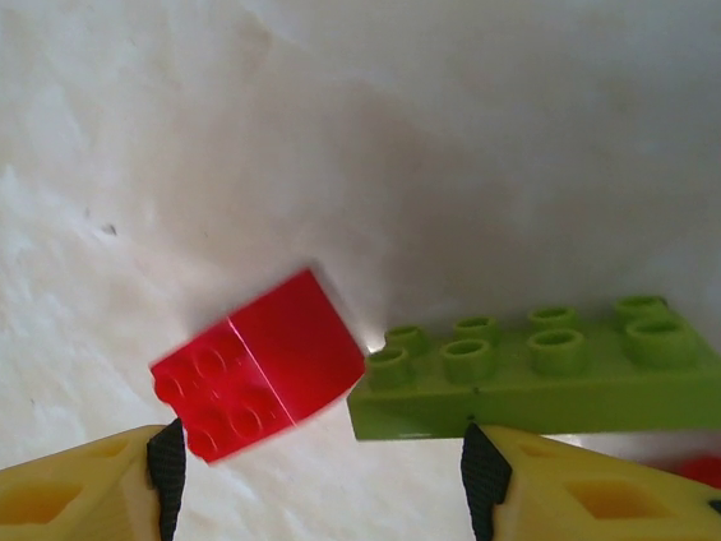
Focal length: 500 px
(1) How should the gripper move laterally to back off from the long lime green lego @ <633, 369>: to the right or to the left?
A) left B) right
Solution: A)
(2) The red lego @ <282, 357>: which way does the long lime green lego @ <633, 369> have to move to get there, right or left?
A) right B) left
Solution: B)
